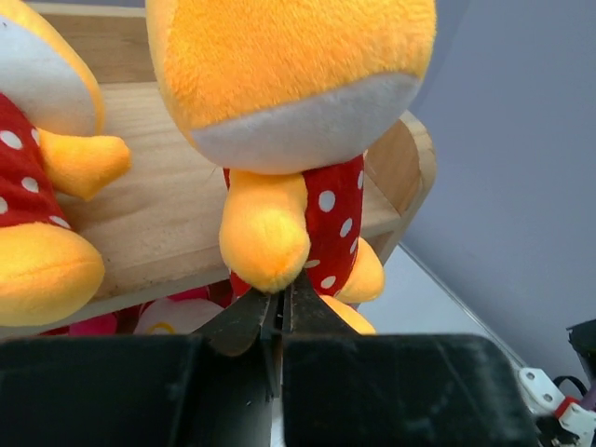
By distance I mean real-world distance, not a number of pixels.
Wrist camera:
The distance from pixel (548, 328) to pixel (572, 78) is 16.7 inches.
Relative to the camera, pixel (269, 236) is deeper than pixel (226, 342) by 1.1 inches.
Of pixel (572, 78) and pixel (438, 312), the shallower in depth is pixel (572, 78).
